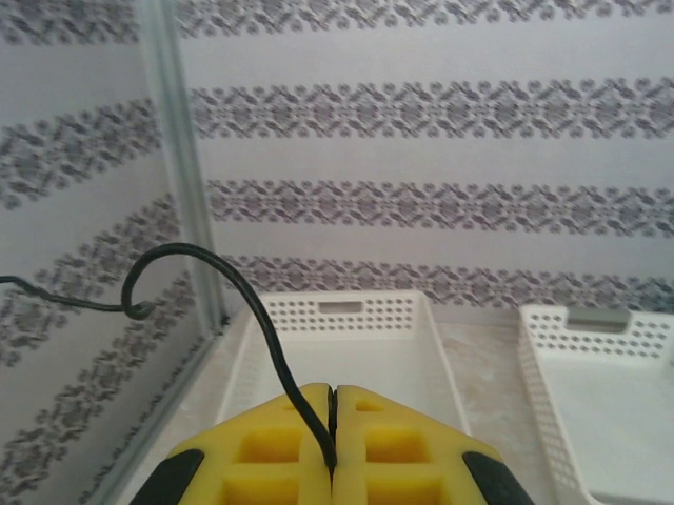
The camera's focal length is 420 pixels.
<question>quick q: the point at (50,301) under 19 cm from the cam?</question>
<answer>No.</answer>
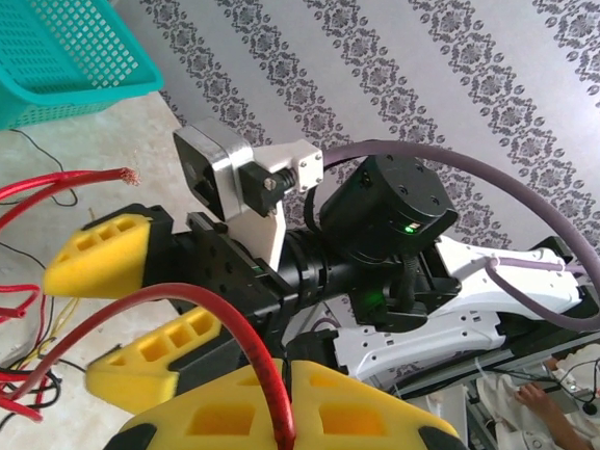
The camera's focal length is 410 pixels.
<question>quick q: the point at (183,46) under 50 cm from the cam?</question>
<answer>No.</answer>
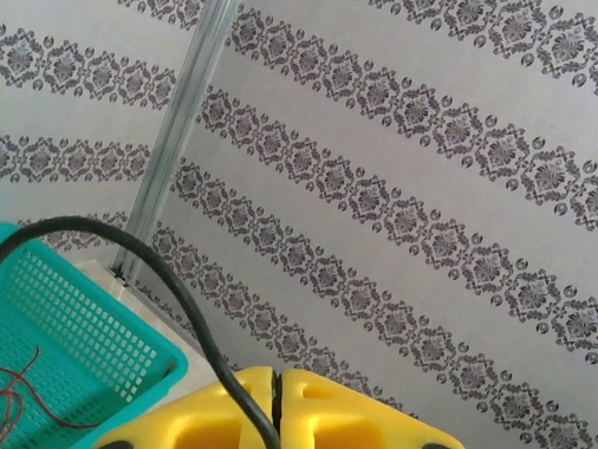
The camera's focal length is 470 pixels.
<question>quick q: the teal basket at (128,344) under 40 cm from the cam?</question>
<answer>No.</answer>
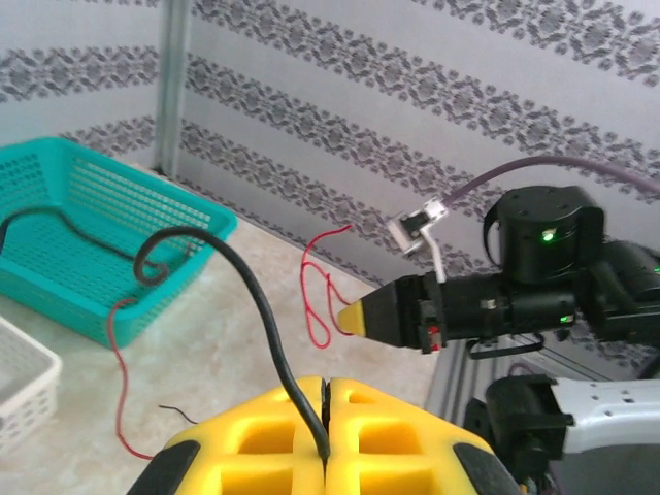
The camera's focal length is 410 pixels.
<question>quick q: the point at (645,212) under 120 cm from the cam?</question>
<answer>Yes.</answer>
